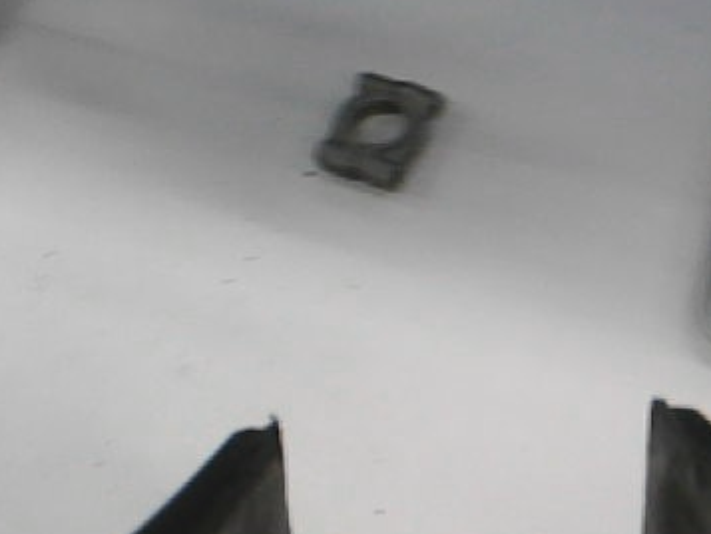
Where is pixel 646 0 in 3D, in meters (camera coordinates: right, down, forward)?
(0.136, -0.125, 0.446)

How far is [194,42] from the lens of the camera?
0.491 meters

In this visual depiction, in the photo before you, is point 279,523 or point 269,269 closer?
point 279,523

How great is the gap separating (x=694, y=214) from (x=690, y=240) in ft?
0.040

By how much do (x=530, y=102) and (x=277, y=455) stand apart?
0.349 m

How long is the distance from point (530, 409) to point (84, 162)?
24.0cm

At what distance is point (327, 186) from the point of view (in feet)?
1.441

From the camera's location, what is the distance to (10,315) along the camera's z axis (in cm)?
44.5

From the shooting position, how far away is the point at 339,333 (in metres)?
0.407

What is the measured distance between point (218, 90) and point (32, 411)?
0.166 meters

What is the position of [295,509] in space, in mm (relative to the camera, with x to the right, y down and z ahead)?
(-22, 91, 381)

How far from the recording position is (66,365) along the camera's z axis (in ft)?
1.407

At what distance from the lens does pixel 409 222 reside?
0.423 meters

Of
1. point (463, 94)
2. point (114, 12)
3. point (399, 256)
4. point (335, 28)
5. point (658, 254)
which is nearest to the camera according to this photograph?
point (658, 254)

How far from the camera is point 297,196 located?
1.445 ft

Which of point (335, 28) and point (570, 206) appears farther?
point (335, 28)

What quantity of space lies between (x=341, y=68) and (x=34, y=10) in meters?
0.172

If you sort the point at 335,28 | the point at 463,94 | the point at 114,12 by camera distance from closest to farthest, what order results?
the point at 463,94
the point at 335,28
the point at 114,12

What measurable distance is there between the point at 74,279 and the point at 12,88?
11.8cm

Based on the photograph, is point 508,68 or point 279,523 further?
point 508,68

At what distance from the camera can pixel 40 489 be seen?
1.335 ft

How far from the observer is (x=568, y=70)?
0.439m

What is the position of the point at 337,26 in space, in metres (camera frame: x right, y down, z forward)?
(-0.009, -0.117, 0.477)
